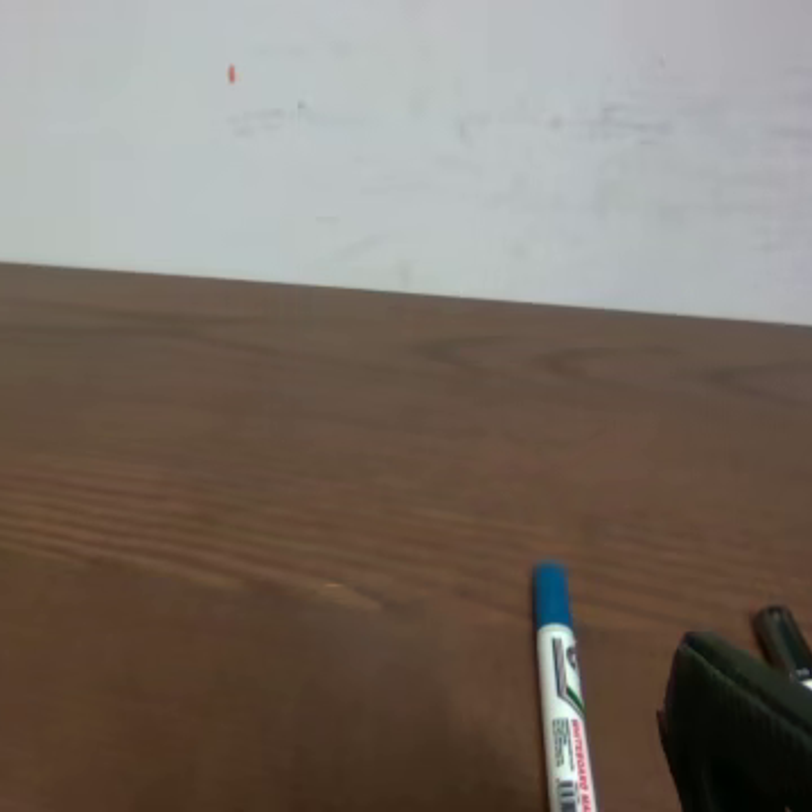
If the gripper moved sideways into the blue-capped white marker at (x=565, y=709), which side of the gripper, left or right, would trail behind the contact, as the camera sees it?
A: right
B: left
B
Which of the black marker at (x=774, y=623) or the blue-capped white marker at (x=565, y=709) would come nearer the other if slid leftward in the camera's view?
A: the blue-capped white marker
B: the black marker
B
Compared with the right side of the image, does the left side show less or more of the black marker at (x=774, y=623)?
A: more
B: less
B
